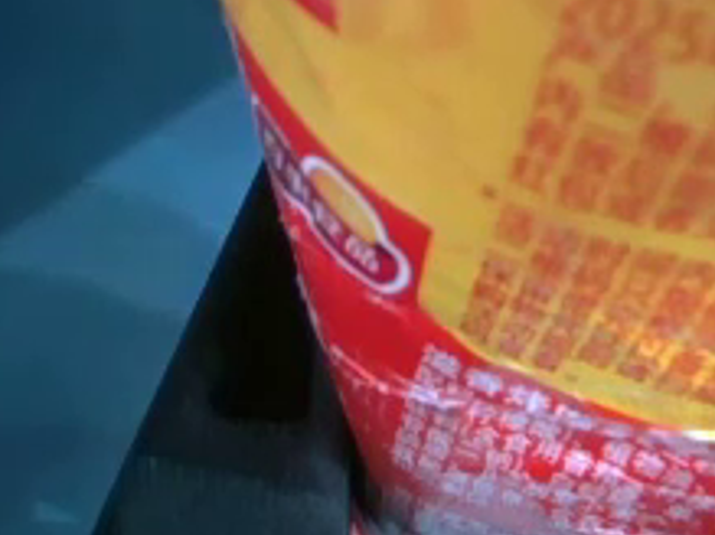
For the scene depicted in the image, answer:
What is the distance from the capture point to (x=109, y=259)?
26.7cm

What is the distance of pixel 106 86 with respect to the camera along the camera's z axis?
29.4cm

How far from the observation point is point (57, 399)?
24.6 cm

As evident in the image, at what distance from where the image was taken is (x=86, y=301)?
0.260m

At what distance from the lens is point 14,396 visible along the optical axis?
244mm

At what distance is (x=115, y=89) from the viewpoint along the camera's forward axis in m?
0.295

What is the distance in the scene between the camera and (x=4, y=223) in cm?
26.5

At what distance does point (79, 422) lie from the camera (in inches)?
9.65
